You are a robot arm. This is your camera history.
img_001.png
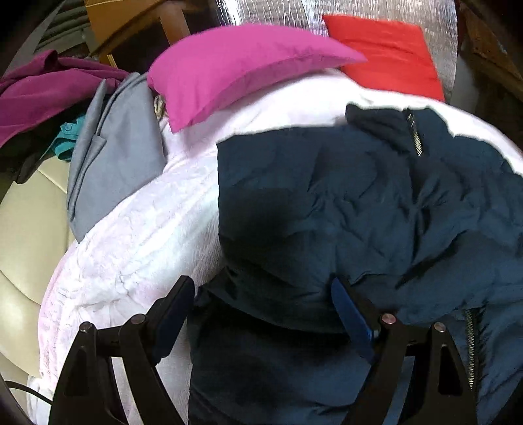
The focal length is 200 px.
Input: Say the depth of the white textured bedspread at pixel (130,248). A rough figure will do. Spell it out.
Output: nine inches
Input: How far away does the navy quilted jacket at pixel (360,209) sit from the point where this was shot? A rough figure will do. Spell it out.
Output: five inches
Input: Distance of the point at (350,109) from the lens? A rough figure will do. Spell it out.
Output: ten inches
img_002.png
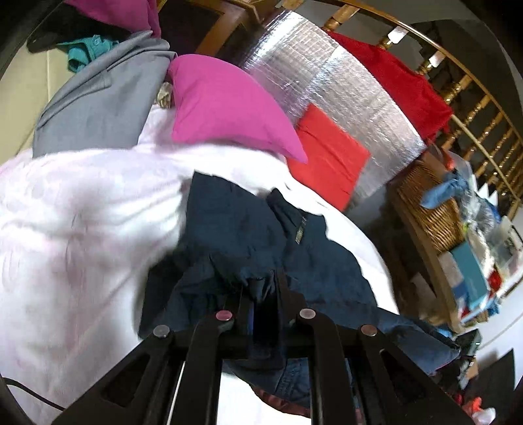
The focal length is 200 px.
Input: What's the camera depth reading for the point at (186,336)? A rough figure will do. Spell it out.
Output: three inches
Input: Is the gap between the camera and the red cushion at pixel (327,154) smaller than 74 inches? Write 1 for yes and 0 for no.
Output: 1
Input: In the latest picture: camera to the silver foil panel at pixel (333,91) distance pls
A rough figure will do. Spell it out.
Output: twenty-eight inches
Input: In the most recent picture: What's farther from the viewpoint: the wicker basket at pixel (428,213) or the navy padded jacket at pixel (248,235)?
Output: the wicker basket
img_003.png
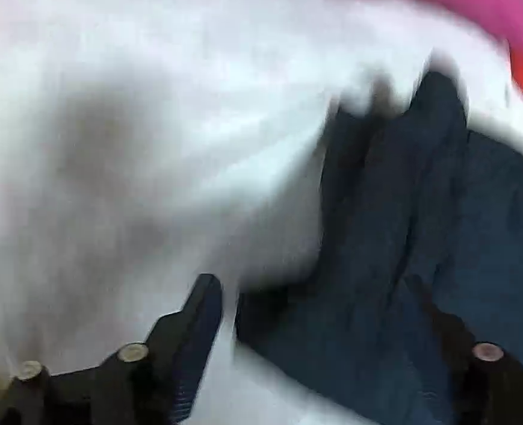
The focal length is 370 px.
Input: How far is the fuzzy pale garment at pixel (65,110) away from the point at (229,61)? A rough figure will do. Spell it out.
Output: six inches
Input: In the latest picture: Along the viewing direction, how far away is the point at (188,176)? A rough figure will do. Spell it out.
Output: ten inches
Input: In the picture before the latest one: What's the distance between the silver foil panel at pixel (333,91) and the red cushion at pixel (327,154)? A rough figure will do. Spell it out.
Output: twelve inches
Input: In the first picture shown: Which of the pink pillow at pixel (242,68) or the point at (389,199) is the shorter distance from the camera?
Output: the point at (389,199)
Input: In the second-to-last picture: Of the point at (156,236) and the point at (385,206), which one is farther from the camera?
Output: the point at (385,206)
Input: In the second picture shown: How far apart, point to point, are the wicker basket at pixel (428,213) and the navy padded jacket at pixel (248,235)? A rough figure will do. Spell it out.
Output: thirty-two inches
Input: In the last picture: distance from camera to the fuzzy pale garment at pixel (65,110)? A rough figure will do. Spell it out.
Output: nine inches
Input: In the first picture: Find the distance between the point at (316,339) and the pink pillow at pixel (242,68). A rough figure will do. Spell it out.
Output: thirteen inches
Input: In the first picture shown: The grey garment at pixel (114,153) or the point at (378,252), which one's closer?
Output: the point at (378,252)
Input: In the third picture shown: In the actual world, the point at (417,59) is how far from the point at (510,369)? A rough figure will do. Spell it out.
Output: twenty inches
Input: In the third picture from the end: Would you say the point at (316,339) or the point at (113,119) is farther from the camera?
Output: the point at (113,119)
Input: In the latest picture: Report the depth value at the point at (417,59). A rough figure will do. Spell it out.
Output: eighteen inches
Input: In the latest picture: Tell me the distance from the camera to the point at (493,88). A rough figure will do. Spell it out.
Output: twenty-one inches
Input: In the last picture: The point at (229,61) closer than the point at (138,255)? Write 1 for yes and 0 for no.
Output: 0
